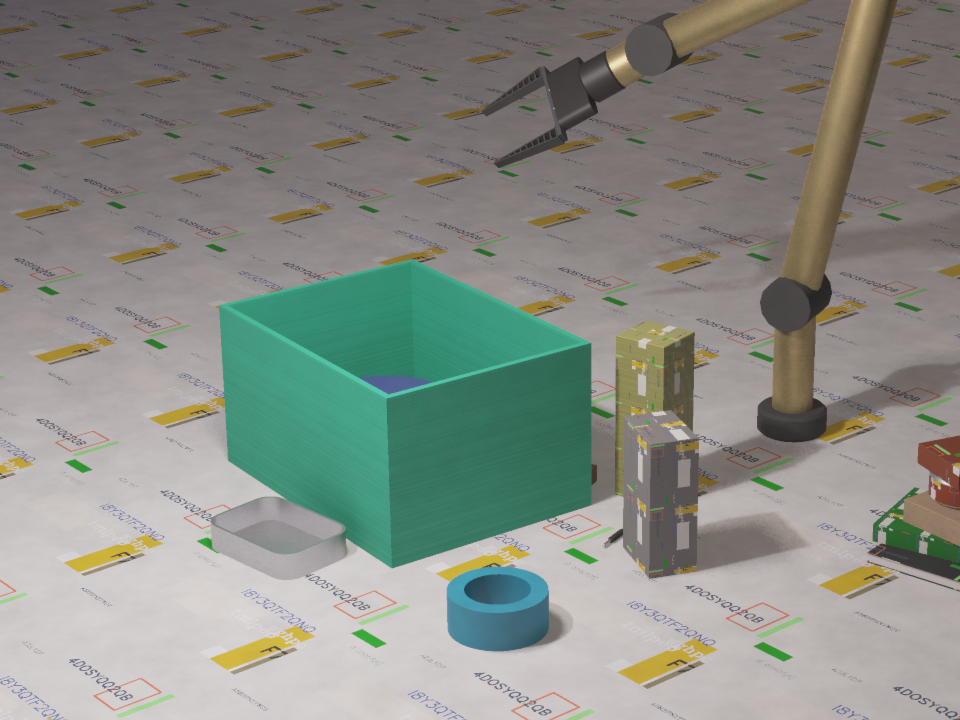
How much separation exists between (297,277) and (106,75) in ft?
4.675

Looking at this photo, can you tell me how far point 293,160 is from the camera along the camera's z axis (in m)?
4.440

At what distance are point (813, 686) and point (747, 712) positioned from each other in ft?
0.307

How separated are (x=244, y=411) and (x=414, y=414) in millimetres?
363

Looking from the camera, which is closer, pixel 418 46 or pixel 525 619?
pixel 525 619

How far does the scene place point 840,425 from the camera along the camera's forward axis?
10.539ft

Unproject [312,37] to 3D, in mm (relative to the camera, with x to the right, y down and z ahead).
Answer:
(-380, -731, 5355)

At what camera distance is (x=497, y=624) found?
261.7 centimetres

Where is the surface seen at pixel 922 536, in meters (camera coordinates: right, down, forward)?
(0.525, 0.210, 2.805)

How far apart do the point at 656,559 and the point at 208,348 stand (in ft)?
3.261

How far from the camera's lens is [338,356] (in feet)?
10.421

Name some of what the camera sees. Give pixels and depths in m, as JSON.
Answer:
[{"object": "tray", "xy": [278, 537], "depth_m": 2.904}]

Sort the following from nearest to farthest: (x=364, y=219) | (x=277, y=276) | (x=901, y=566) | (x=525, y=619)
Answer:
(x=525, y=619) → (x=901, y=566) → (x=277, y=276) → (x=364, y=219)

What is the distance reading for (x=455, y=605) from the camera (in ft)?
8.646

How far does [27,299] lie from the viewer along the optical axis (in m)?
3.739

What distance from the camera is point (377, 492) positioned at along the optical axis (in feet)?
9.231

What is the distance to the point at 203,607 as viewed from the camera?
2.739 meters

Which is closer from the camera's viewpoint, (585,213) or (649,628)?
(649,628)
